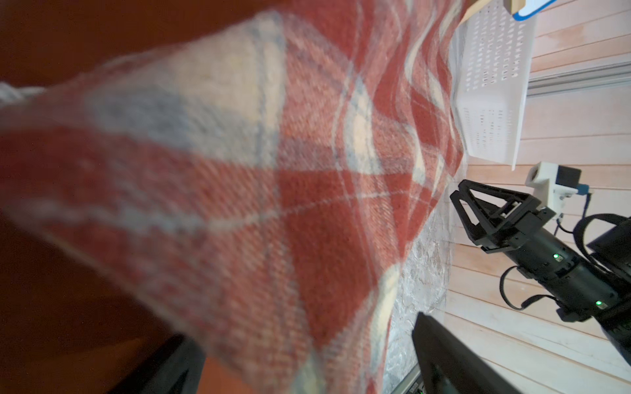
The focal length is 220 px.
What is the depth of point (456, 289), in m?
0.67
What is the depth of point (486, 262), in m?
0.63
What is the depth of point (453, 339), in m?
0.08
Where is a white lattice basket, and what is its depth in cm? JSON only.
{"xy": [500, 38], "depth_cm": 38.2}
